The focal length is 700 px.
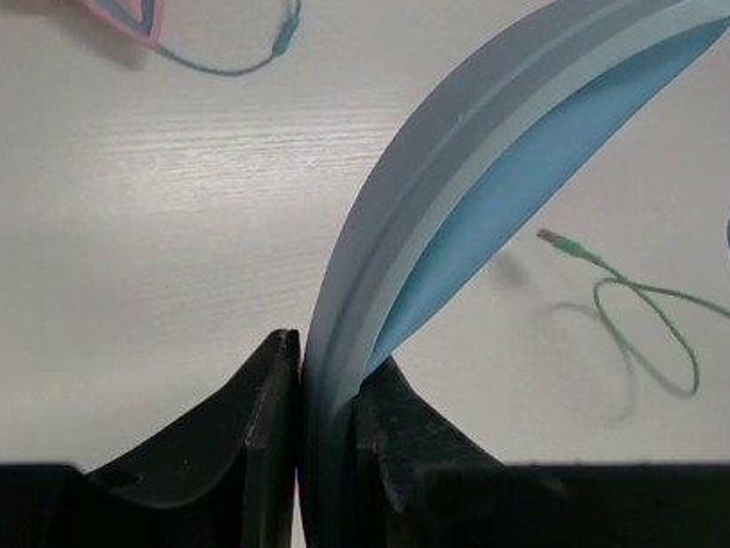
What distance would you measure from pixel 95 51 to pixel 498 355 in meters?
0.31

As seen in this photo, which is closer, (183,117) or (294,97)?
(183,117)

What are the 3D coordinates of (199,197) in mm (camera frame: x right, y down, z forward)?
(-94, -43, 398)

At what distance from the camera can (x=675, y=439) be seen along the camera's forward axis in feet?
1.75

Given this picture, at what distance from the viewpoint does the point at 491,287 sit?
0.48m

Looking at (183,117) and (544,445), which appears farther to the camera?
(544,445)

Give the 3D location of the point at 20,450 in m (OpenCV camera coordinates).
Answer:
(-0.172, 0.088, 0.345)

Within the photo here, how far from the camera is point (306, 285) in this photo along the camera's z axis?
420mm

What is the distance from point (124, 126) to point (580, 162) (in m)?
0.32

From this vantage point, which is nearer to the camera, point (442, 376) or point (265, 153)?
point (265, 153)

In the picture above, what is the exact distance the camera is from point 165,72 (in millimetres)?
398

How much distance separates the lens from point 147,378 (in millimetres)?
375

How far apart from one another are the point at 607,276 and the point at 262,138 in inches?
10.84

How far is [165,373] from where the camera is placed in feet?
1.25

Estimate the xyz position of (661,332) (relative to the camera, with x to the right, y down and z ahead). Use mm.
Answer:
(227, 45, 539)

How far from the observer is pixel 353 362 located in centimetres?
11.0

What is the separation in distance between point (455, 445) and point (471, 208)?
1.69 inches

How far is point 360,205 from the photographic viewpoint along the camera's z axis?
0.398 feet

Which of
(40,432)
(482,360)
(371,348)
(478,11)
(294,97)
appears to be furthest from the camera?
(478,11)

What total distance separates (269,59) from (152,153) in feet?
0.31

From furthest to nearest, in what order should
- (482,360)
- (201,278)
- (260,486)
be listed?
(482,360) > (201,278) > (260,486)

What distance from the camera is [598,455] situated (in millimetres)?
499

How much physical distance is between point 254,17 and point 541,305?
0.886 feet
